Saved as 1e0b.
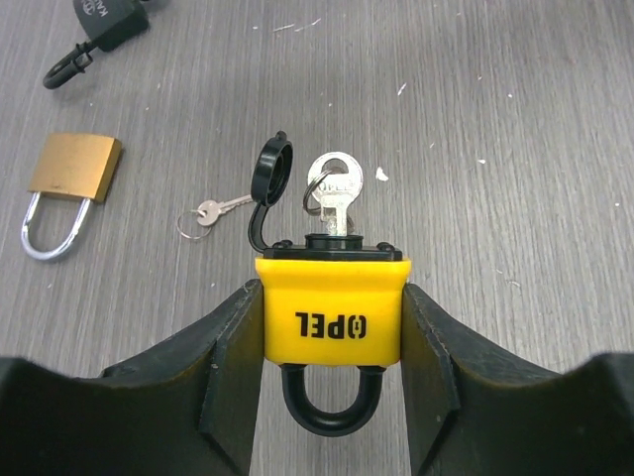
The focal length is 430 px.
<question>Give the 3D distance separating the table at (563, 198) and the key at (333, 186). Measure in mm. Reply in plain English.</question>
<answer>In the real scene, the table at (563, 198) and the key at (333, 186) are separated by 170 millimetres, point to point.</answer>
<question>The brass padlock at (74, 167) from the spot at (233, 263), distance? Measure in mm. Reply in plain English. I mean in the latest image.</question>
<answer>The Euclidean distance from the brass padlock at (74, 167) to the spot at (233, 263) measures 152 millimetres.</answer>
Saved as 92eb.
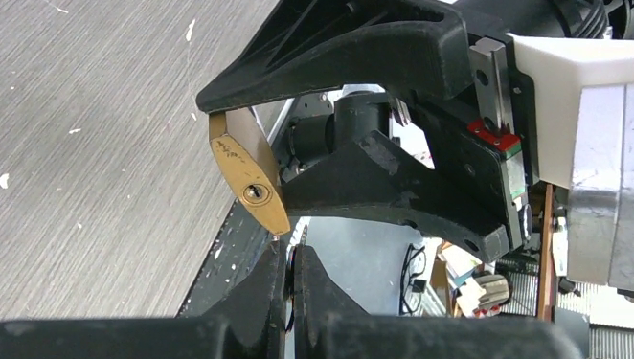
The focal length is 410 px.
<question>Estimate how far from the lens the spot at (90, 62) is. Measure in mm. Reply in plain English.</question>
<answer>The spot at (90, 62) is at a depth of 340 millimetres.</answer>
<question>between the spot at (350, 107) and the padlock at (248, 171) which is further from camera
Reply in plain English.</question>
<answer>Of the spot at (350, 107) and the padlock at (248, 171), the camera is farther from the spot at (350, 107).</answer>
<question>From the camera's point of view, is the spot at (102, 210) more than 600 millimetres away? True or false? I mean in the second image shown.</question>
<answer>false</answer>
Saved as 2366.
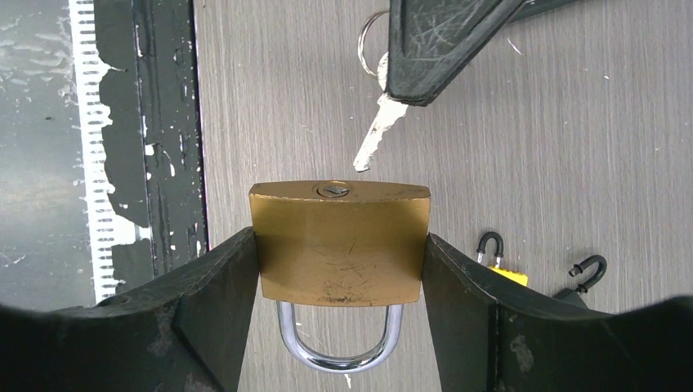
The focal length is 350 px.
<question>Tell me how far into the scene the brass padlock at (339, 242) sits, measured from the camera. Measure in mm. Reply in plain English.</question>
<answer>The brass padlock at (339, 242) sits 130 millimetres from the camera.</answer>
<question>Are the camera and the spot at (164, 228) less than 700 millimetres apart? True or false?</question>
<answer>true</answer>
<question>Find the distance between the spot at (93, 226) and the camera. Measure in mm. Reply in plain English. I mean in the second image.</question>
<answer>The photo places the spot at (93, 226) at a depth of 332 millimetres.</answer>
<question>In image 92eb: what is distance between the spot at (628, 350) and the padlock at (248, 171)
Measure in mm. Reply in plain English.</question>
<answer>Between the spot at (628, 350) and the padlock at (248, 171), the distance is 3887 millimetres.</answer>
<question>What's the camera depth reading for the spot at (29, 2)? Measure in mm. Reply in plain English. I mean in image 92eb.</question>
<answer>The spot at (29, 2) sits 304 millimetres from the camera.</answer>
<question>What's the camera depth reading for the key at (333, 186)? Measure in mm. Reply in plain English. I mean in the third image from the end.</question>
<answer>The camera sees the key at (333, 186) at a depth of 141 millimetres.</answer>
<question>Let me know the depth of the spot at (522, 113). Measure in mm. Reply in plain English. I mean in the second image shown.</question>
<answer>The depth of the spot at (522, 113) is 141 millimetres.</answer>
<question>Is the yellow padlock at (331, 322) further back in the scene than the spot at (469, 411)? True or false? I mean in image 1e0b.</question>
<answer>true</answer>
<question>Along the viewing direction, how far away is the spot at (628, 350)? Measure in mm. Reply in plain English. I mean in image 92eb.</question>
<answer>The spot at (628, 350) has a depth from the camera of 3058 millimetres.</answer>
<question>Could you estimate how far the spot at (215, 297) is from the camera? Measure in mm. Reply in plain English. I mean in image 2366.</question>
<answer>The spot at (215, 297) has a depth from the camera of 94 millimetres.</answer>
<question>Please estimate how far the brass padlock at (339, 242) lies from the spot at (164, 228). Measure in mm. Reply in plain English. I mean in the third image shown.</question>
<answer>The brass padlock at (339, 242) and the spot at (164, 228) sit about 345 millimetres from each other.</answer>
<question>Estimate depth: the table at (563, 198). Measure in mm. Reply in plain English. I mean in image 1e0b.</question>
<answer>The photo places the table at (563, 198) at a depth of 240 millimetres.</answer>
